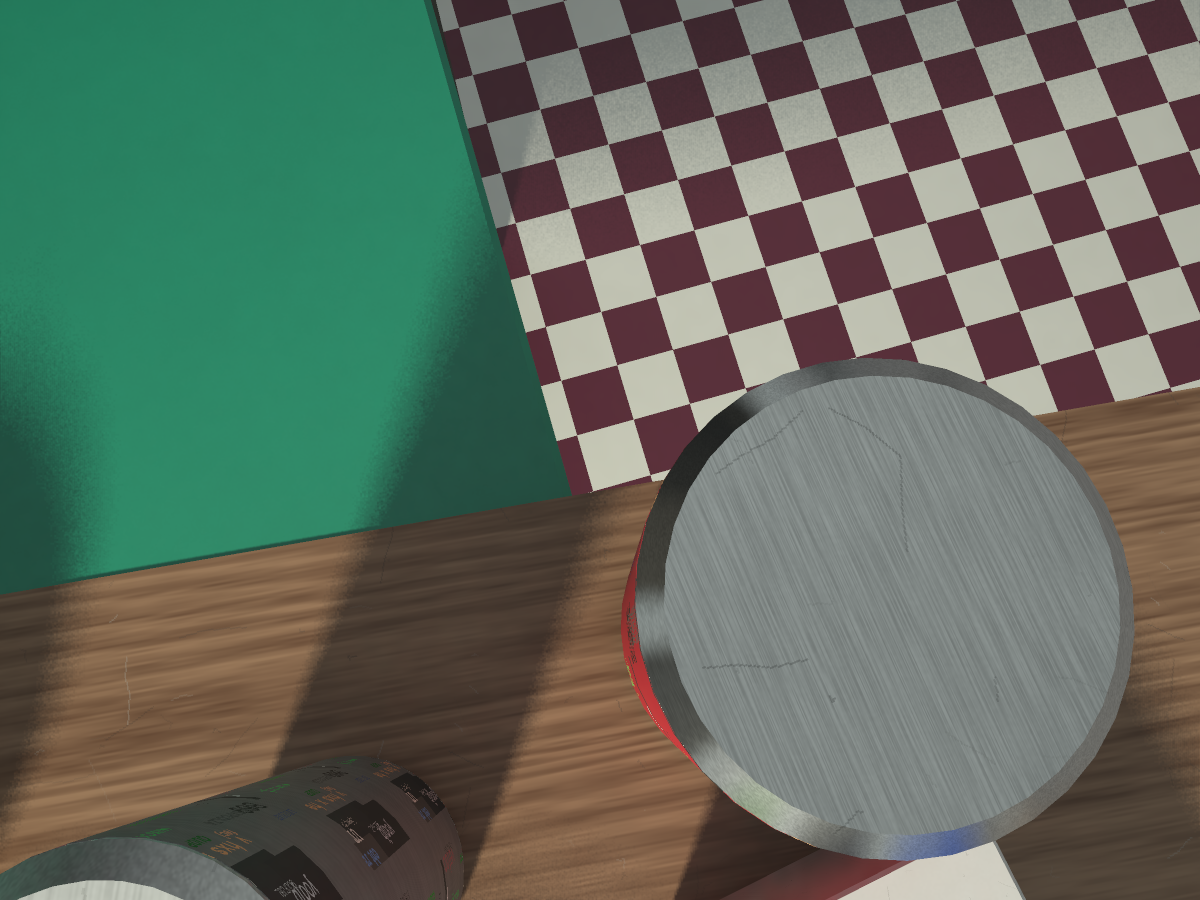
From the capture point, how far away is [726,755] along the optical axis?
0.150 metres

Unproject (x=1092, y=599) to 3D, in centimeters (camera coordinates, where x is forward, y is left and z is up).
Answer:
(15.4, -7.1, -2.2)

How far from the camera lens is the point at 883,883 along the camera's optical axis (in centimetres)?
21.1

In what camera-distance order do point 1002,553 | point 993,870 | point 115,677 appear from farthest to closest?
point 115,677 → point 993,870 → point 1002,553

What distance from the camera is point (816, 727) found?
0.150 metres

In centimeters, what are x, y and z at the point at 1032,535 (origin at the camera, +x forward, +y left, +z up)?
(15.6, -6.3, -1.3)

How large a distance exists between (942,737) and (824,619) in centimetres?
2.3

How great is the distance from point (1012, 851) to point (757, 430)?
15.3 centimetres

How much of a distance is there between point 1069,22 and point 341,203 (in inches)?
44.71

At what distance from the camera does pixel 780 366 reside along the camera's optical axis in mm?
1091

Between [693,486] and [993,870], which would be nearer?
[693,486]

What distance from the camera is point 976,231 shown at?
3.677 feet

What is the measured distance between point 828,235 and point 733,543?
3.338 feet

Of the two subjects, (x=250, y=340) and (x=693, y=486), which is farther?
(x=250, y=340)

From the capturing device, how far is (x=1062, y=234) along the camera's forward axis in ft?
3.675

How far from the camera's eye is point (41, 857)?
127mm

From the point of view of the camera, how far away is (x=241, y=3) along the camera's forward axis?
0.975 ft

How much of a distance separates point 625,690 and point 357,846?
0.325 ft

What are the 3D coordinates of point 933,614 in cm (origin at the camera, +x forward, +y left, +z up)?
(15.4, -4.8, -2.4)

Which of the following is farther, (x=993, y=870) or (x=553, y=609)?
(x=553, y=609)

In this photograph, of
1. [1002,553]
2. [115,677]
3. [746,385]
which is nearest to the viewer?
[1002,553]

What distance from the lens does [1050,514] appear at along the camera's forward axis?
0.157 metres

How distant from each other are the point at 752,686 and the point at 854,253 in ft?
3.357
